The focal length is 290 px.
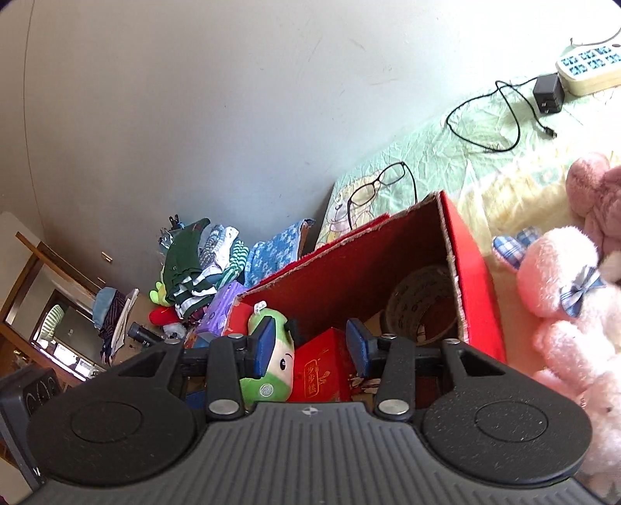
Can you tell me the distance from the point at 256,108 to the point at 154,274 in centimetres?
119.2

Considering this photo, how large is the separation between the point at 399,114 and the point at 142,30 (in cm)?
66.1

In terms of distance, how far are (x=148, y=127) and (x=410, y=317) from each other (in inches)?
33.13

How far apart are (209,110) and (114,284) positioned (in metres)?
1.82

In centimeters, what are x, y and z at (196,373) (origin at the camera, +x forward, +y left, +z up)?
(8.3, 3.7, -3.9)

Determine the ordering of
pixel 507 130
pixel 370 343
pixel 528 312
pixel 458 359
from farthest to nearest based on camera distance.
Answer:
pixel 507 130 → pixel 528 312 → pixel 370 343 → pixel 458 359

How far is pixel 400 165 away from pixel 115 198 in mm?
1107

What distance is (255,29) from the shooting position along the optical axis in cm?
45.8

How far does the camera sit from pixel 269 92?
1.893 ft

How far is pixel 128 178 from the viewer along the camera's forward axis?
2.942ft

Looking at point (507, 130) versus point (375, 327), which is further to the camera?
point (507, 130)

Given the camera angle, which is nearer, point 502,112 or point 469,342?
point 469,342

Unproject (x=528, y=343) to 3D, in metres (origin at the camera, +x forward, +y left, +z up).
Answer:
(0.191, -0.190, -0.080)

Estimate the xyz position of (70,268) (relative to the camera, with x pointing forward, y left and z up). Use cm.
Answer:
(185.5, 209.1, -14.8)

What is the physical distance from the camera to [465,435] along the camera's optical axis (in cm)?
4.3

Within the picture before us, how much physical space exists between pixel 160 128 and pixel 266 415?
869mm

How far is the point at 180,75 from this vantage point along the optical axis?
0.56 m

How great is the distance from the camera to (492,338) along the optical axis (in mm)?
171

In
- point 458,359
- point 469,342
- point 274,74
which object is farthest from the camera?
point 274,74

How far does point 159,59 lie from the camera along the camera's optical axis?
52.9 cm

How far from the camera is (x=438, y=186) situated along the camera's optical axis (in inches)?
16.09

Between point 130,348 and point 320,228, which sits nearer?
point 320,228

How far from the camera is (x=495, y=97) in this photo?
40.6 cm
